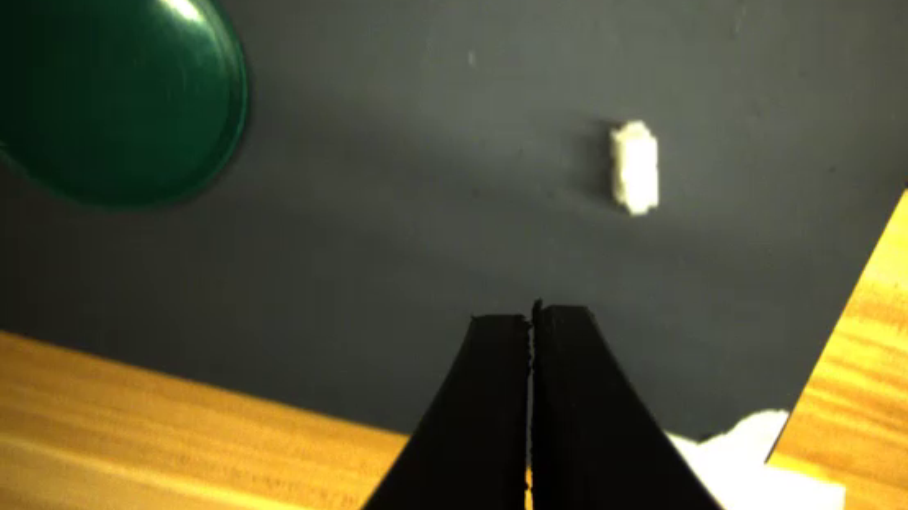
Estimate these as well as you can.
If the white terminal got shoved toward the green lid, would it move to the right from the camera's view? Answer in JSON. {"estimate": "no"}
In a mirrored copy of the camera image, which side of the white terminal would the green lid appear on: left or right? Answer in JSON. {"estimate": "right"}
